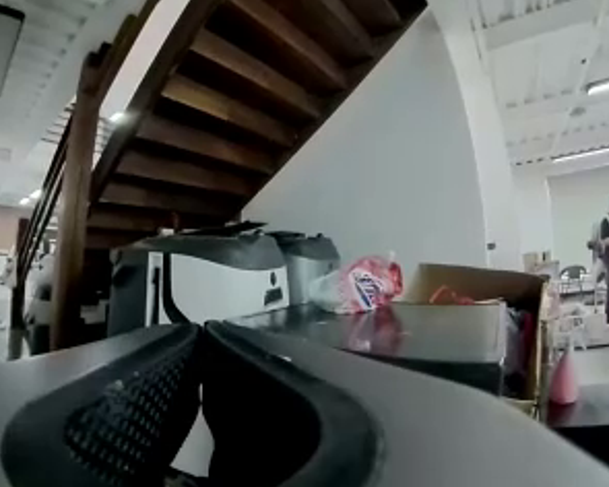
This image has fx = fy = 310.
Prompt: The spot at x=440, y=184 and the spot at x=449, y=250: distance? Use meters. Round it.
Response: It's about 0.4 m.

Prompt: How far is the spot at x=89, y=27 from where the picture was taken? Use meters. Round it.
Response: Roughly 1.5 m.

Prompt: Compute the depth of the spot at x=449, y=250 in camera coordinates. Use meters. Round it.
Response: 2.0 m.

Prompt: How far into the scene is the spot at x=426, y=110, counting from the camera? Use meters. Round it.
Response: Around 2.0 m.

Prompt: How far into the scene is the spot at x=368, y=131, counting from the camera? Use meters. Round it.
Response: 2.2 m or so.

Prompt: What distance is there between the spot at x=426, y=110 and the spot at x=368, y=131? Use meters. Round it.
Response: I get 0.4 m.

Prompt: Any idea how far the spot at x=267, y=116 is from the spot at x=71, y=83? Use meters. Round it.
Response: Straight line: 1.9 m.

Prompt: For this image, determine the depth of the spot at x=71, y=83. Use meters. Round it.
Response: It's 2.1 m away.

